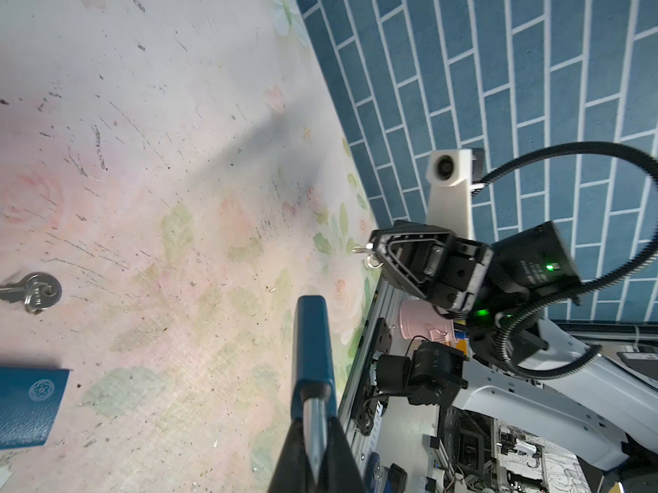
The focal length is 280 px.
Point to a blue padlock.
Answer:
(311, 341)

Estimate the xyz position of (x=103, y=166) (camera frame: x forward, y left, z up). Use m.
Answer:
(0.189, 0.158, 0.052)

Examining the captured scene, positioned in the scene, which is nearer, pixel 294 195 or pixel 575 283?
pixel 575 283

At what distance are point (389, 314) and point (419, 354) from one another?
0.149 meters

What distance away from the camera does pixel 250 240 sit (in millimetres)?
296

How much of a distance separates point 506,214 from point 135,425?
2.143 feet

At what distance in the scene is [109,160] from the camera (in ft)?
0.634

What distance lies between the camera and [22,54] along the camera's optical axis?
16.3cm

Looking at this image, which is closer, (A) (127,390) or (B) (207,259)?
(A) (127,390)

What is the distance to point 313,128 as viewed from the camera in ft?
1.408

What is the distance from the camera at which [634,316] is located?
61.6 cm

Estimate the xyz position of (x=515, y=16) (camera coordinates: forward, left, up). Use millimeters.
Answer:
(419, -252, 290)

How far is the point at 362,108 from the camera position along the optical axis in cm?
55.6

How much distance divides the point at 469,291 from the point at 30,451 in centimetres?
32.5

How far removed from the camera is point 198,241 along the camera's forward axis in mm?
242

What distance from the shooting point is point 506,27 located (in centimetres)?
42.8

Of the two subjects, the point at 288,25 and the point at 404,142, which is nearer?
the point at 288,25

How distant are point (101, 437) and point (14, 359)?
0.069 metres
